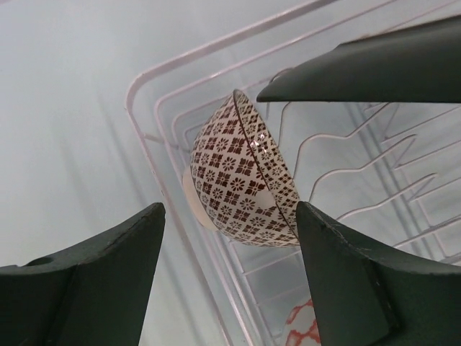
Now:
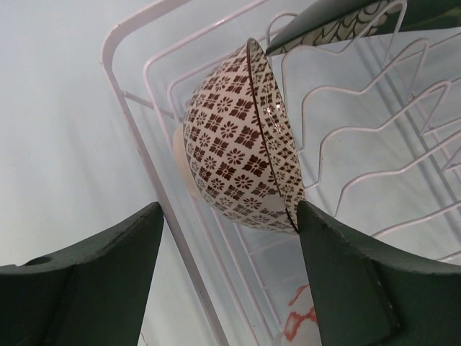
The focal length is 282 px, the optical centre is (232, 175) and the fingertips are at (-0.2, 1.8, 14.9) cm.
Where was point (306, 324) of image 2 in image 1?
[306, 341]
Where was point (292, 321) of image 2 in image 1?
[293, 338]
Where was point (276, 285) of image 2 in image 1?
[267, 302]
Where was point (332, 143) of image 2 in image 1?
[322, 183]
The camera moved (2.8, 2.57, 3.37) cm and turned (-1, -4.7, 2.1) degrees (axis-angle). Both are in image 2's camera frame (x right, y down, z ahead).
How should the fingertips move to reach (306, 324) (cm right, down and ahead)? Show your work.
In image 1: (306, 341)
Lens distortion: small
With the camera's turn undone = (306, 341) rotated by (1, 4.7, -2.1) degrees = (337, 335)
Disparity in x = 337 - 306 = 31 px
Pixels from centre = 337 - 232 = 105 px
Depth = (focal length * move right - pixels from centre * move ahead) / disparity = (282 * 2.8 - 105 * 3.37) / 31 = (789.6 - 353.85) / 31 = 435.75 / 31 = 14.1 cm
Right of the camera = (x - centre x) * depth / focal length = (306 - 232) * 14.1 / 282 = 3.7 cm
Down from the camera = (y - centre y) * depth / focal length = (324 - 175) * 14.1 / 282 = 7.5 cm
Offset = (right, down, depth) - fingertips = (3.7, 7.5, 14.1) - (-0.2, 1.8, 14.9) = (3.9, 5.7, -0.8) cm
Between the fingers? no
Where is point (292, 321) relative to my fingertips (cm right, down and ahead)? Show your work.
In image 1: (293, 338)
Lens distortion: small
With the camera's turn undone = (293, 338) rotated by (1, 4.7, -2.1) degrees = (323, 332)
Disparity in x = 323 - 292 = 31 px
Pixels from centre = 323 - 232 = 91 px
Depth = (focal length * move right - pixels from centre * move ahead) / disparity = (282 * 2.8 - 91 * 3.37) / 31 = (789.6 - 306.67) / 31 = 482.93 / 31 = 15.6 cm
Right of the camera = (x - centre x) * depth / focal length = (292 - 232) * 15.6 / 282 = 3.3 cm
Down from the camera = (y - centre y) * depth / focal length = (321 - 175) * 15.6 / 282 = 8.1 cm
Offset = (right, down, depth) - fingertips = (3.3, 8.1, 15.6) - (-0.2, 1.8, 14.9) = (3.5, 6.3, 0.7) cm
Between the fingers? no
